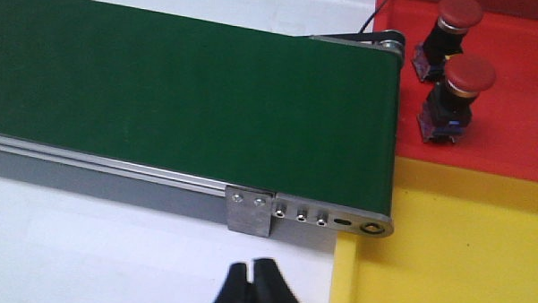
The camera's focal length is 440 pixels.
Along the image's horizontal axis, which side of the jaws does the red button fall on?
right
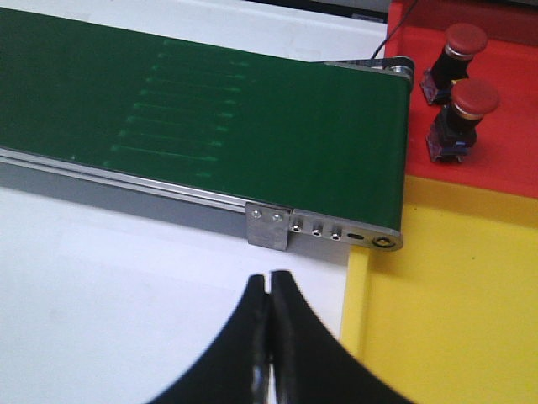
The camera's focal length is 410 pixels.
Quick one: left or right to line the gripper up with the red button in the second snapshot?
right
